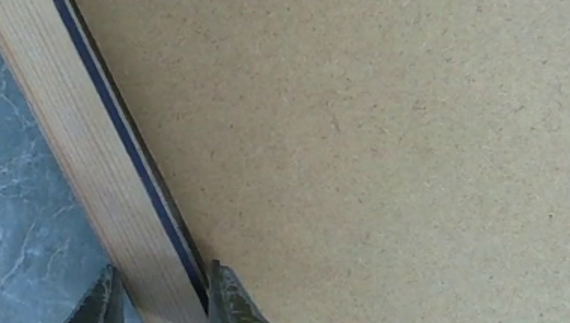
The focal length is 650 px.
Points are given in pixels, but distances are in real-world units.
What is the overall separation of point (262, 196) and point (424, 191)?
0.119ft

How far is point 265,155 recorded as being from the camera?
0.150m

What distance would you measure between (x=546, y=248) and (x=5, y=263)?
0.132 meters

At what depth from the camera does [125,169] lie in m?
0.134

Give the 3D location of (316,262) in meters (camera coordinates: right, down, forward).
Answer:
(0.007, 0.024, 0.158)

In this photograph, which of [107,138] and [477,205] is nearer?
[107,138]

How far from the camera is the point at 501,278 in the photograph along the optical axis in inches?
6.23

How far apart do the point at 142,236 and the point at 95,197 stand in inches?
0.51

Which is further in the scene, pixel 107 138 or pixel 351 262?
pixel 351 262

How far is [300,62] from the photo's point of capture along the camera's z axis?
144 millimetres

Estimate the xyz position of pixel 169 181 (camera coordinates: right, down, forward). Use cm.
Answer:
(-2.7, 0.5, 15.0)

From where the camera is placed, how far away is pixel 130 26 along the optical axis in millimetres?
140

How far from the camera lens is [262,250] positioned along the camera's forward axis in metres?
0.157

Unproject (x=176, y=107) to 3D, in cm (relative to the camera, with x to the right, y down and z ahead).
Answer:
(-2.5, -1.2, 14.6)

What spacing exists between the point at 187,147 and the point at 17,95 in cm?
4.3

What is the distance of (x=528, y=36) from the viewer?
0.143 m

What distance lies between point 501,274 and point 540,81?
4.4cm

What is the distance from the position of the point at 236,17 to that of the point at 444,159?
55mm

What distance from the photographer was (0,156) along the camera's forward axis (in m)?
0.153

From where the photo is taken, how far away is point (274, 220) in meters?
0.155

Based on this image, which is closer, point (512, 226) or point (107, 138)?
point (107, 138)
